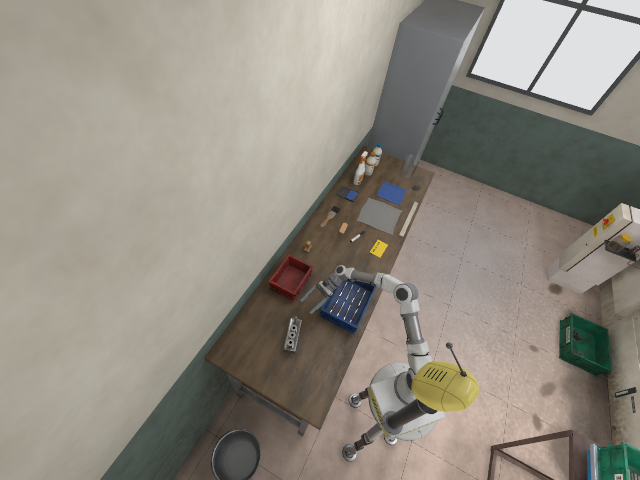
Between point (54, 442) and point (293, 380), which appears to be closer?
point (54, 442)

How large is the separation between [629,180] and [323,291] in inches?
147.22

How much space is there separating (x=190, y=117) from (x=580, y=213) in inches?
177.71

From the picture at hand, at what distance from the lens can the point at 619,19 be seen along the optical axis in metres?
2.57

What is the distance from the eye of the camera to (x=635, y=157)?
10.362 ft

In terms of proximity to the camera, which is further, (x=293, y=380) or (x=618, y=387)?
(x=618, y=387)

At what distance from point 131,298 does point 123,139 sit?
46.2cm

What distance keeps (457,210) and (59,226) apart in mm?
3761

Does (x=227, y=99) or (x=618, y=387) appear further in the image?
(x=618, y=387)

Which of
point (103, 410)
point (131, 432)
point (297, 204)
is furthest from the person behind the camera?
point (297, 204)

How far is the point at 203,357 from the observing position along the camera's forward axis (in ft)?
5.14

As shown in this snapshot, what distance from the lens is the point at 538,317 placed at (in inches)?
116.00

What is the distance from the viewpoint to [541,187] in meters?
3.77

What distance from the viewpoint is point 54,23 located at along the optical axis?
0.48 metres

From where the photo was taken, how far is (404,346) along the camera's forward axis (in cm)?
264.5

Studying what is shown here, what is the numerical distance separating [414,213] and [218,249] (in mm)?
1560

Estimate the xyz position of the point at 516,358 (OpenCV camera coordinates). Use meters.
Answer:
(1.651, 0.996, 2.680)

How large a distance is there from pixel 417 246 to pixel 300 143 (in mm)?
2175

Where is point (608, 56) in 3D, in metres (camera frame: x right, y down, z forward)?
(2.492, -1.585, 2.755)

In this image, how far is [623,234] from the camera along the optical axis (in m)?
2.53

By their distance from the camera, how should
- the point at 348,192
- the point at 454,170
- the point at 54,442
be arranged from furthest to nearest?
1. the point at 454,170
2. the point at 348,192
3. the point at 54,442

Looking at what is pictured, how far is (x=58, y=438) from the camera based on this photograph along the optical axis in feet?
2.89

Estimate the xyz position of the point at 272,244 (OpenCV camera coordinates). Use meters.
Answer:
(-0.264, 0.025, 1.774)
